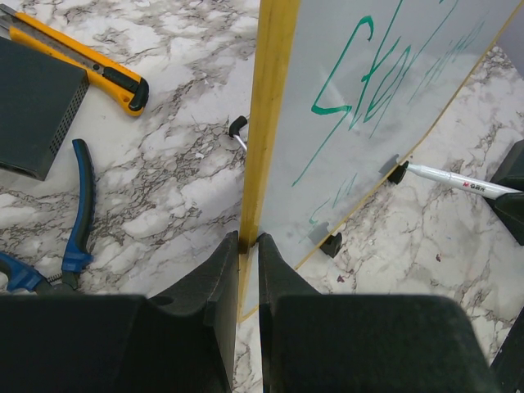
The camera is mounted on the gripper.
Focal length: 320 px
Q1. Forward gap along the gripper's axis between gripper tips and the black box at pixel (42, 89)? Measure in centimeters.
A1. ~15.5 centimeters

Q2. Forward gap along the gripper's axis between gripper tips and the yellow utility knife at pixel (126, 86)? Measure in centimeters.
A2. ~18.4 centimeters

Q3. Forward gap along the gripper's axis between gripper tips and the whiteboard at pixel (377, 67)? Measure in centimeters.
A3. ~2.9 centimeters

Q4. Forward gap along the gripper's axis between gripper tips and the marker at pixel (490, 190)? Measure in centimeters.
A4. ~6.5 centimeters

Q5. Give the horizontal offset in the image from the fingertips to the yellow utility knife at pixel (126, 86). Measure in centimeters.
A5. left 11.9 centimeters

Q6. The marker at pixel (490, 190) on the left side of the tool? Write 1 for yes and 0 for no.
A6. 0

